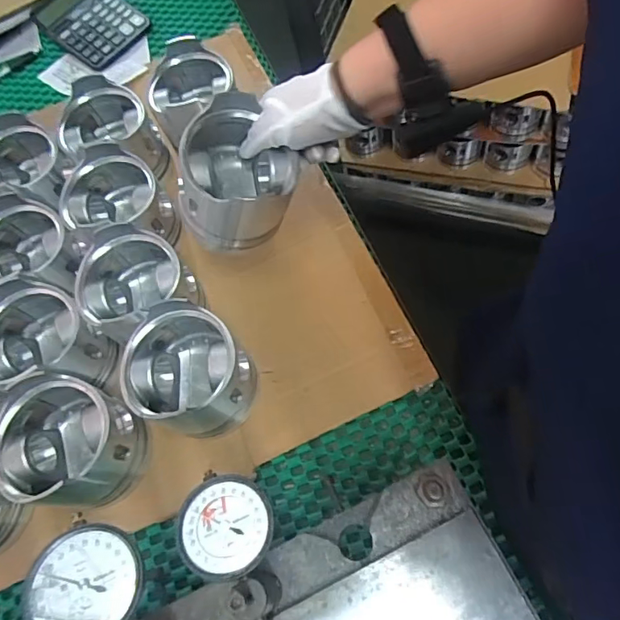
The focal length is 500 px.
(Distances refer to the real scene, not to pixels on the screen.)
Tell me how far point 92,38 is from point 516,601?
2.921ft

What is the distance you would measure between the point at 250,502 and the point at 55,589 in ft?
0.347

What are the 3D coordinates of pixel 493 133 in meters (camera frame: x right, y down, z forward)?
(0.404, -0.388, 1.076)

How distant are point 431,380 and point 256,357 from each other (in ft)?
0.599

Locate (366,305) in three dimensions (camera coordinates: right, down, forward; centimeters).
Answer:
(6.1, -0.5, 53.8)

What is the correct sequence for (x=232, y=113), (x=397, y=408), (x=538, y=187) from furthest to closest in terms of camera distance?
(x=538, y=187) > (x=397, y=408) > (x=232, y=113)

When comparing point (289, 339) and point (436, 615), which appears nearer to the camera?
point (436, 615)

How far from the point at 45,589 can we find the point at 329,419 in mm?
279

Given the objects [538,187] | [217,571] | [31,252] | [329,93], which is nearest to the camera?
[217,571]

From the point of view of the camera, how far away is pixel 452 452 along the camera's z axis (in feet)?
1.528

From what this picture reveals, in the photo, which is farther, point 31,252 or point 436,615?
point 31,252

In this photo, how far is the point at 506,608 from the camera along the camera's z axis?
303 millimetres

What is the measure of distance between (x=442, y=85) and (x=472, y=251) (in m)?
1.289

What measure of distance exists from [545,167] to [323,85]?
2.982 ft

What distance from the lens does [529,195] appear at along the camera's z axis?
3.893 ft

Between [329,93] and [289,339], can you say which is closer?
[329,93]

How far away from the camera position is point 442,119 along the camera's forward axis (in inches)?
16.69

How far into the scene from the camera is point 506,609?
30.3 centimetres

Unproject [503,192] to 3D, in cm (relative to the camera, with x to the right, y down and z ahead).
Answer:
(47.2, -28.8, 119.9)

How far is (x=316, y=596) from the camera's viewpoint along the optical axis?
0.320 m

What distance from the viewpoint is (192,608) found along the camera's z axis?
0.334 meters

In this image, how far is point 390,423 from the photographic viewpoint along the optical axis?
0.492 metres

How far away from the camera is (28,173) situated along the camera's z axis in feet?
2.107
